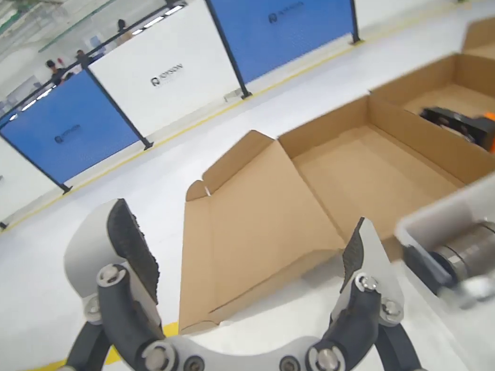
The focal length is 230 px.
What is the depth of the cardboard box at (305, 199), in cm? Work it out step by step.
True size ~ 48.6 cm
Edge pixels: (183, 246), (463, 140)
Apparent size = sqrt((463 - 183)**2 + (246 - 140)**2) = 299 px
Distance from the camera = focal length * true size / apparent size = 230 * 48.6 / 299 = 37.4 cm
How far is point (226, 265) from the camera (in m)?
0.380
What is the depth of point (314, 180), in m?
0.446
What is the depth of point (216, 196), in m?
0.525
